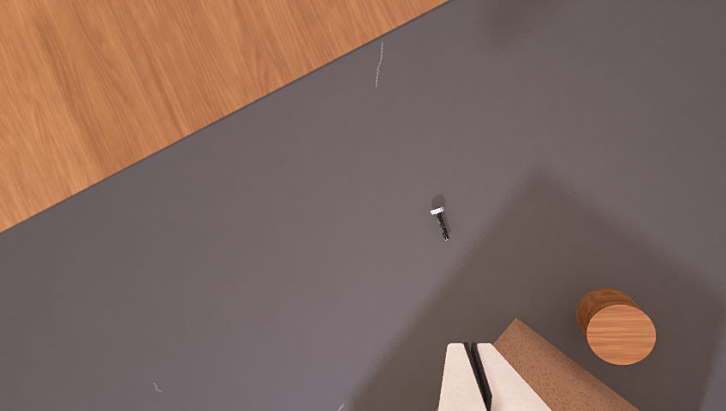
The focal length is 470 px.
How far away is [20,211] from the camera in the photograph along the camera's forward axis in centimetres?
112.2

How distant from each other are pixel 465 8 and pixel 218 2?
83.4 cm

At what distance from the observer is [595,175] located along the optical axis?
22.8 cm

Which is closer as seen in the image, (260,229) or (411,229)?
(411,229)

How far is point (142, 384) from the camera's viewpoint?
12.25 inches

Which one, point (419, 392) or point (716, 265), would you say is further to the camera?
point (419, 392)

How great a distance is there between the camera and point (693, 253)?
22.2 centimetres

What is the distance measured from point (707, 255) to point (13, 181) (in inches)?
52.67

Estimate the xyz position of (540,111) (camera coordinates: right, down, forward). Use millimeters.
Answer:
(87, -46, 231)

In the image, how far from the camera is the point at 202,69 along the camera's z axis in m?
0.96

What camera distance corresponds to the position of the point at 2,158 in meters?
1.11

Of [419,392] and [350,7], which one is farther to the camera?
[350,7]

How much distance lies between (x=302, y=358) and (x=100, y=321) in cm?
14.4

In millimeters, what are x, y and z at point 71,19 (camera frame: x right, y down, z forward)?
(-633, -404, 1022)

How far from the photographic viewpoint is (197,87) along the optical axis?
96.7 centimetres

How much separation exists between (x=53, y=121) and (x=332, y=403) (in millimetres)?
1088

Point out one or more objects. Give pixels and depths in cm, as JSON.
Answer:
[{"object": "cylinder", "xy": [615, 326], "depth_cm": 21.0}, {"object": "bolt", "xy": [441, 221], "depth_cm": 24.4}]

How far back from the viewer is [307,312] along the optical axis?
0.903 feet
